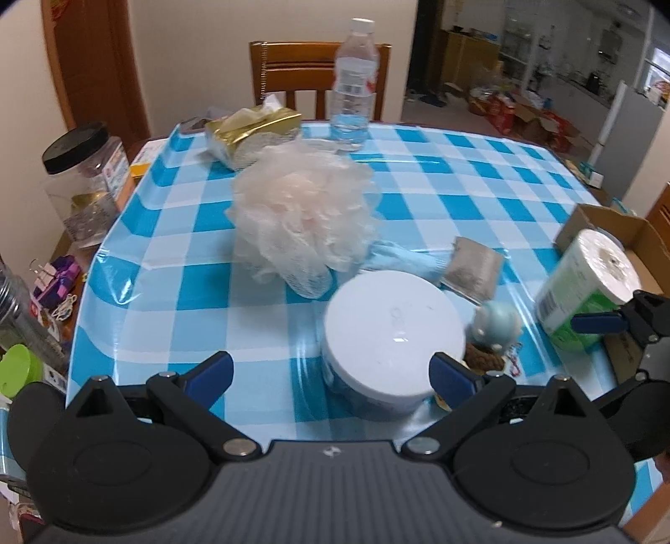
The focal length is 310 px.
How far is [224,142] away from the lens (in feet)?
1.325

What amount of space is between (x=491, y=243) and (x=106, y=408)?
41.4 centimetres

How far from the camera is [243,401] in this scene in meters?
0.232

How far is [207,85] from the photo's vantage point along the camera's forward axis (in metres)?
1.596

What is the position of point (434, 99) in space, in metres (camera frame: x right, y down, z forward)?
(1.148, -2.032, 2.924)

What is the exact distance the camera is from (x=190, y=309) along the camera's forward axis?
28.2cm

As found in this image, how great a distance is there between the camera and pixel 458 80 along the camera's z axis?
2916mm

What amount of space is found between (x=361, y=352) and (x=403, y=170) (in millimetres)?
358

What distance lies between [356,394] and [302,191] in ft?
0.540

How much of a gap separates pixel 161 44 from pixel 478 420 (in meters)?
2.210

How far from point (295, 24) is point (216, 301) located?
1897 millimetres

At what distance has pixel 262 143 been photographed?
0.433 m

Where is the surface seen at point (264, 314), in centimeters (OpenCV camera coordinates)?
(-6.3, 3.0, 28.5)

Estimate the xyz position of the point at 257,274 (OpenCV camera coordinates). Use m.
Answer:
(-0.065, -0.006, 0.268)

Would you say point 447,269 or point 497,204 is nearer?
point 447,269

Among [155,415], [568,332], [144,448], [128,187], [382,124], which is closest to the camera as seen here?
[144,448]

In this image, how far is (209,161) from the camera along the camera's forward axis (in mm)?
452

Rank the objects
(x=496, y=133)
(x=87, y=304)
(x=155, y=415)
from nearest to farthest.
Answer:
(x=155, y=415), (x=87, y=304), (x=496, y=133)

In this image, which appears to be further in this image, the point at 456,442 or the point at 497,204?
the point at 497,204

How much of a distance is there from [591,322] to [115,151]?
1.724 feet

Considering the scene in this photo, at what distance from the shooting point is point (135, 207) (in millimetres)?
342

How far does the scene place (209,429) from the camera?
65 millimetres

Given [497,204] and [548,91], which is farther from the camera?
[548,91]
